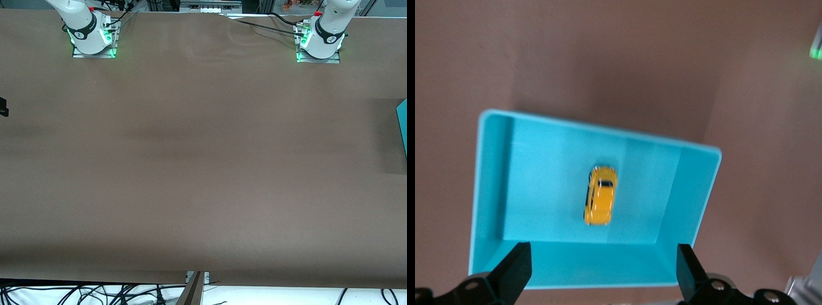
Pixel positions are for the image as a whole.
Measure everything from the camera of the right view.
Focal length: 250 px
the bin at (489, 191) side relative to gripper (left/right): Left
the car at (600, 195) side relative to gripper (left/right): Left
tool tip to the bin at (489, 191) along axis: 15.6cm
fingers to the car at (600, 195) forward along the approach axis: 22.4cm
